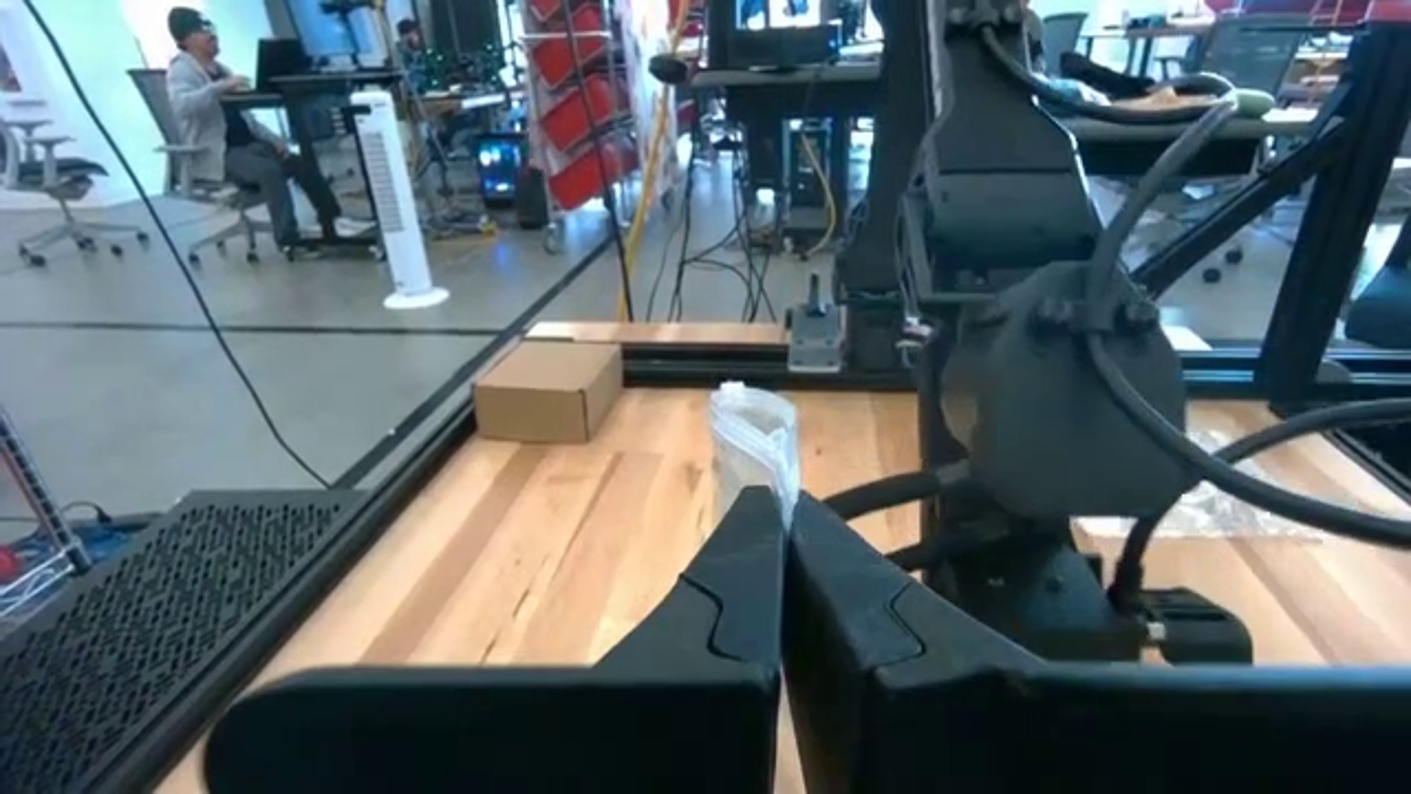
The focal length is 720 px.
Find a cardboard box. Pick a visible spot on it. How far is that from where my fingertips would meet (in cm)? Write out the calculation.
Where the fingertips would meet: at (777, 528), depth ≈ 11.0 cm
Cardboard box: at (545, 393), depth ≈ 60.9 cm
Ahead = object depth − fingertip depth = 60.9 − 11.0 = 49.9 cm
Right of the fingertips ≈ -15.1 cm
Down from the fingertips ≈ -2.7 cm
Distance = √(ahead² + right² + down²) = √(49.9² + (-15.1)² + (-2.7)²) = 52.2 cm
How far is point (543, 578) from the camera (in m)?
0.46
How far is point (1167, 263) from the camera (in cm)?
60.2
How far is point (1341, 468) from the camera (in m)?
0.54
